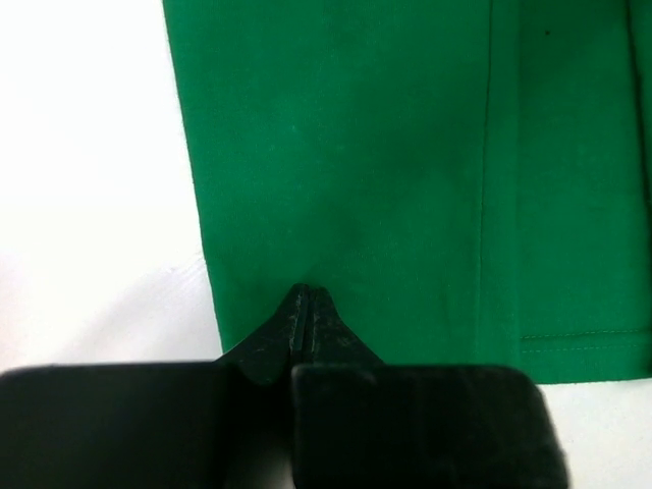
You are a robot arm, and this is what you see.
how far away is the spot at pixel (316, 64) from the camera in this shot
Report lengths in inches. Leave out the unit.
5.4

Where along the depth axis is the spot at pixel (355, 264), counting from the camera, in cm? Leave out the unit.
14.9

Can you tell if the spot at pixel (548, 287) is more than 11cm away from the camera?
Yes.

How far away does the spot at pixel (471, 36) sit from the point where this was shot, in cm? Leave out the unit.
13.1

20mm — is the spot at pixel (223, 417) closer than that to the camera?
No.

